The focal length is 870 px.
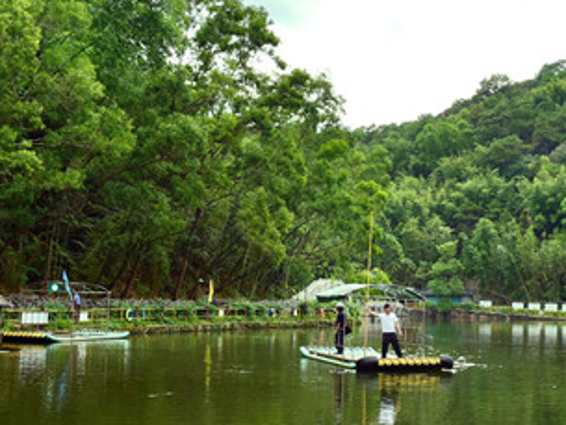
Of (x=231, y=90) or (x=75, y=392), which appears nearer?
(x=75, y=392)

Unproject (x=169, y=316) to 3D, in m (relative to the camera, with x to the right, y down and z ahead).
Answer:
(-5.49, 5.18, 43.85)

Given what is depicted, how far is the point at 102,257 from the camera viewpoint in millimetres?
46136

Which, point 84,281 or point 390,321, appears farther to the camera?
point 84,281

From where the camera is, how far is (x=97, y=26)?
42139 mm

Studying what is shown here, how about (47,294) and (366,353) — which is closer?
(366,353)

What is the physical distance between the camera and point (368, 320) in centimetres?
6810

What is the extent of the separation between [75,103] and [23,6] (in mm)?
5571

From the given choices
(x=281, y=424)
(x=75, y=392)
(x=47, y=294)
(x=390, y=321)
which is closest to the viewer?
(x=281, y=424)

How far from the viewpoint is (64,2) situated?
122ft

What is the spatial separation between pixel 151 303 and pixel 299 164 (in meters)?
11.1

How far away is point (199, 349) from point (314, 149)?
31.5 m

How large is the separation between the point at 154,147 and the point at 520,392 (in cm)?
2482

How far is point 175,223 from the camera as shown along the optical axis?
41.1 m

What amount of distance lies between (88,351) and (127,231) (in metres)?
15.6

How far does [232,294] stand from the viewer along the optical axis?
56.3 meters

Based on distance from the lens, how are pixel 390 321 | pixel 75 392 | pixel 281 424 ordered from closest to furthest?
pixel 281 424 → pixel 75 392 → pixel 390 321

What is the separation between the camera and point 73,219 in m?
41.5

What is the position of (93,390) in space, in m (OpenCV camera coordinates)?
(-3.86, 3.70, 18.43)

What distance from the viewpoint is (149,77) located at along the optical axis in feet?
142

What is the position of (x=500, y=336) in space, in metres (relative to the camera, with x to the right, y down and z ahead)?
(11.28, 6.46, 44.01)

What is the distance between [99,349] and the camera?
3007 cm

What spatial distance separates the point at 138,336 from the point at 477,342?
14990mm
